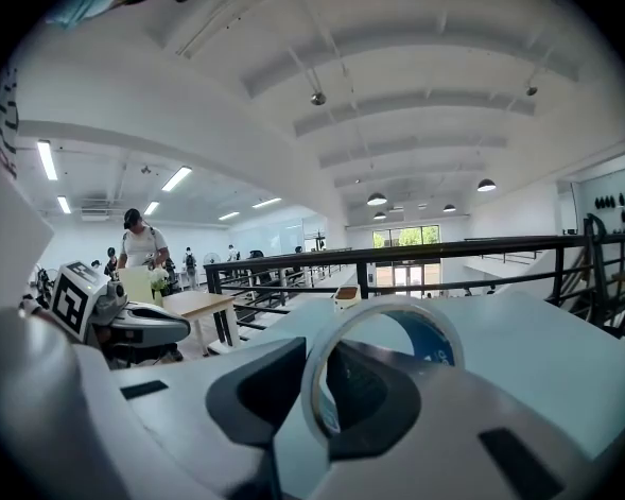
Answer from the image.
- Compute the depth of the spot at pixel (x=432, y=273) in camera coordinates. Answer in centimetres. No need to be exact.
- 593 cm
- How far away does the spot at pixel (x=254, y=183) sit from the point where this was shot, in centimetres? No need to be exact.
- 244 cm
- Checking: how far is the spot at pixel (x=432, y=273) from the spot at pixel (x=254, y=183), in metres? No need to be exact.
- 7.35 m
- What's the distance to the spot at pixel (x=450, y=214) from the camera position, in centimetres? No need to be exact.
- 526 cm
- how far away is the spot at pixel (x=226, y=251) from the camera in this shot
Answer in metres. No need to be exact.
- 6.04 m
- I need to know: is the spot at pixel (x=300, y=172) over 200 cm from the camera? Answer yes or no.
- yes
